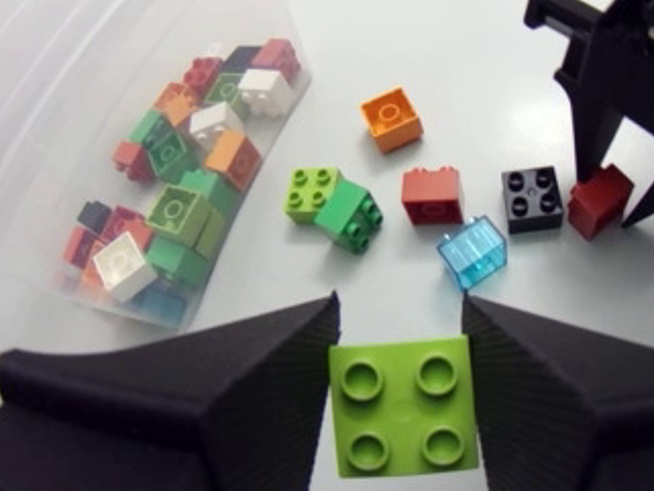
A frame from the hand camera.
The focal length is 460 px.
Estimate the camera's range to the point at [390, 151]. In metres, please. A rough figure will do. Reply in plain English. The distance between the lens and the point at [390, 151] is 0.30 metres.
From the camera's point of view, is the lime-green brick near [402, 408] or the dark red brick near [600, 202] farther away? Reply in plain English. Of the dark red brick near [600, 202] and the lime-green brick near [402, 408], the camera is farther from the dark red brick.
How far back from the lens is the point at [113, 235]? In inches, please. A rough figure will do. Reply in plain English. The point at [113, 235] has a depth from the camera of 9 inches.
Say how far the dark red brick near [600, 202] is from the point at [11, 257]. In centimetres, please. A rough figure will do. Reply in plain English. The vector from the dark red brick near [600, 202] to the point at [11, 257] has a length of 29 centimetres.
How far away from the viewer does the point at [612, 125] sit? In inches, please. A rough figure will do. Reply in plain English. The point at [612, 125] sits 8 inches from the camera.
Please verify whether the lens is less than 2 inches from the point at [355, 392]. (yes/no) No
